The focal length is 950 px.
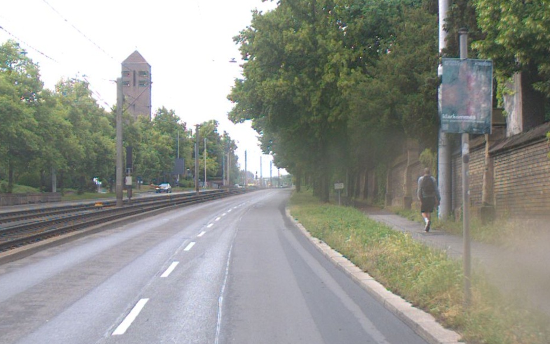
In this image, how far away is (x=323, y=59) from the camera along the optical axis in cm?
5590

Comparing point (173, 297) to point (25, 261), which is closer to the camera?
point (173, 297)

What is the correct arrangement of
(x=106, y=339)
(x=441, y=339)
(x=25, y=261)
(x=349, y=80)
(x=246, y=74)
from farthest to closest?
(x=246, y=74)
(x=349, y=80)
(x=25, y=261)
(x=106, y=339)
(x=441, y=339)

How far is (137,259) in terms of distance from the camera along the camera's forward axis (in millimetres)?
20202

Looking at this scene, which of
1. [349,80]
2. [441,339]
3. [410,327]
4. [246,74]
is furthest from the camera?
[246,74]

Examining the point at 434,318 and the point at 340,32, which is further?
the point at 340,32

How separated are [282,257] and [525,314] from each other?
11977mm

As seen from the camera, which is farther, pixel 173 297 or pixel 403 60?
pixel 403 60

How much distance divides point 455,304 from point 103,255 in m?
12.0

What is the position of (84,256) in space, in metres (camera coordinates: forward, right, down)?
(20.67, -4.15, 1.74)

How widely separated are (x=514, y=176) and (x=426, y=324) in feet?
41.1

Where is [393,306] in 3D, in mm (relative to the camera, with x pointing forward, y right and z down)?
(11748, 1464, 1586)

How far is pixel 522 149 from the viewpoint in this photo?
21068 millimetres

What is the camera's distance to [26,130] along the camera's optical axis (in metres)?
67.7

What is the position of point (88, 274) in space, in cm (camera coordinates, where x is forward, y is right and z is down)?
(1657, -325, 171)

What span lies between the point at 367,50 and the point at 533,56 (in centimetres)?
3760

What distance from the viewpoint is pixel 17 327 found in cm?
1064

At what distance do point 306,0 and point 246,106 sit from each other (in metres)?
7.57

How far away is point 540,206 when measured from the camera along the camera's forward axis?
19.6 meters

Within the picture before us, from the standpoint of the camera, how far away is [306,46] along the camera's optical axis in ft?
183

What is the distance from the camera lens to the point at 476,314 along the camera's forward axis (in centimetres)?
987

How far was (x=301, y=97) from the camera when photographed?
55.1m

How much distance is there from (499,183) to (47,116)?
60915 millimetres
